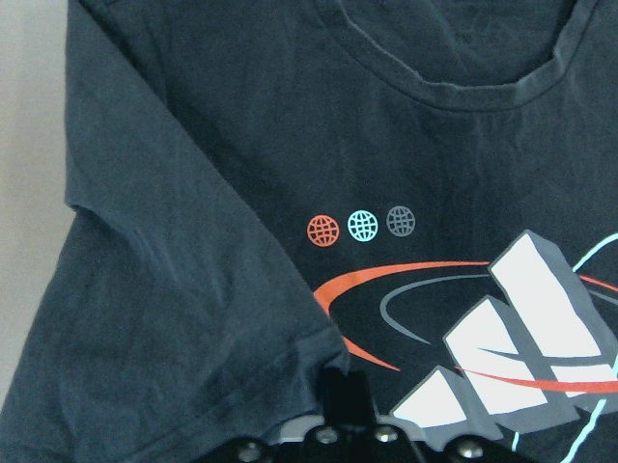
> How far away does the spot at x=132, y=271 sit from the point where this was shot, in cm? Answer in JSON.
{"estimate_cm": 22}
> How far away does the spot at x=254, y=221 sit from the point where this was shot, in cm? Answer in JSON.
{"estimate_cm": 21}
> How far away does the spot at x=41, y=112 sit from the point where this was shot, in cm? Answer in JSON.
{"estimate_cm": 24}
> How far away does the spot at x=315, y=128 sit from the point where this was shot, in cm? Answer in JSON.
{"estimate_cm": 27}
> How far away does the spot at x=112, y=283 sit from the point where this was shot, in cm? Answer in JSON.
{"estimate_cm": 22}
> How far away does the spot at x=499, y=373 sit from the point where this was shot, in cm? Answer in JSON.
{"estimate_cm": 26}
